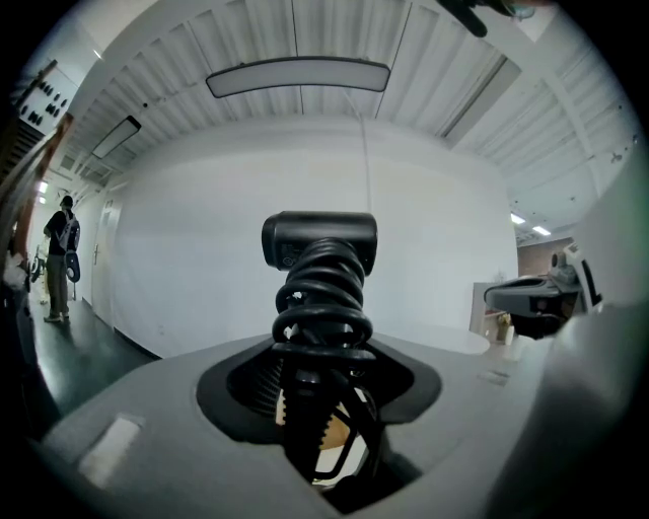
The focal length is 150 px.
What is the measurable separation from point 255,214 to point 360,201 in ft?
2.636

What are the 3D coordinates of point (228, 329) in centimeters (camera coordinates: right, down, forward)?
(-70.4, 54.2, 98.2)

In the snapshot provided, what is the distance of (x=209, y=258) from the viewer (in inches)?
41.24

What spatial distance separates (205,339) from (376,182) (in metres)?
1.866

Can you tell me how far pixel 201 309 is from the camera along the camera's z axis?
0.999 metres

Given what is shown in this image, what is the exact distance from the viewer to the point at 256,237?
1.065 m

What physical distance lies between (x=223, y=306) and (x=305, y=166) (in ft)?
4.166

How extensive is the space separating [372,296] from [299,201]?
86.5 centimetres

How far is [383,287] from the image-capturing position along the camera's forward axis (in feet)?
3.325

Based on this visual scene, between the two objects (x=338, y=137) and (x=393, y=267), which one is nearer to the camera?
(x=393, y=267)

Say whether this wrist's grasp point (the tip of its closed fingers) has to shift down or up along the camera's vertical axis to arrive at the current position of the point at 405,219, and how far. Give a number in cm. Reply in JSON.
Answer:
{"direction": "up", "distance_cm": 34.9}

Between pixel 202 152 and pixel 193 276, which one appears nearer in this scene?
pixel 193 276

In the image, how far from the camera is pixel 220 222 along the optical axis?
3.555 ft

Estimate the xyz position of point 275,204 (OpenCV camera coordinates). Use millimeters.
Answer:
(-358, -405, 1096)

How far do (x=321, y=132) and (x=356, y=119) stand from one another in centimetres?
41.9

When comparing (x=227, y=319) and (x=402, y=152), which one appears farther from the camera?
(x=402, y=152)

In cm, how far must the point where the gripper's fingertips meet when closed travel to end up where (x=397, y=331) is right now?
111.4

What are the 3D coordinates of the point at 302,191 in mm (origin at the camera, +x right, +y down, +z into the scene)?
(-153, -509, 1109)

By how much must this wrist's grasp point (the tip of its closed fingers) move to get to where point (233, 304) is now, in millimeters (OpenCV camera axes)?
(-658, 290, 895)

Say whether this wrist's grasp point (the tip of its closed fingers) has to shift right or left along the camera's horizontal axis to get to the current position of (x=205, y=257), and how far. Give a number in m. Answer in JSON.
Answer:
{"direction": "left", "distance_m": 0.942}

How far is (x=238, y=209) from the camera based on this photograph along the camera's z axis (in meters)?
1.095

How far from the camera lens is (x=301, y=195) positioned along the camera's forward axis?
43.48 inches

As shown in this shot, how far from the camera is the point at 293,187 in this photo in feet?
3.655

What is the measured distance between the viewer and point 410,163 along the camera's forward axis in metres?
1.149

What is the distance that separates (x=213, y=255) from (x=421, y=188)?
5.891 feet
